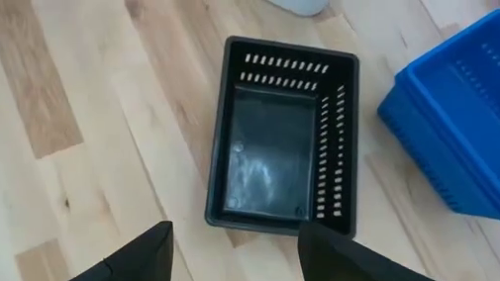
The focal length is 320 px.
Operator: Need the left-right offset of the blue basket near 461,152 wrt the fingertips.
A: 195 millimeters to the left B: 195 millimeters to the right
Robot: B
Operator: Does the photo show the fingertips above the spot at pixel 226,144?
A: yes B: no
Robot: B
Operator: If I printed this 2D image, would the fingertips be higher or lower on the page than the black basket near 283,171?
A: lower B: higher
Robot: A
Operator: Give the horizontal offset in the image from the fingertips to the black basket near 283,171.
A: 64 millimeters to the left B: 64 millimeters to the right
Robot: B
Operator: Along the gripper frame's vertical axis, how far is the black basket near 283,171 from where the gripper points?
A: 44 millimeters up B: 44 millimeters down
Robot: B
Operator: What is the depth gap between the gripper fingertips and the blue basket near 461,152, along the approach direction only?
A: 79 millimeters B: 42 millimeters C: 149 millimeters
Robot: C
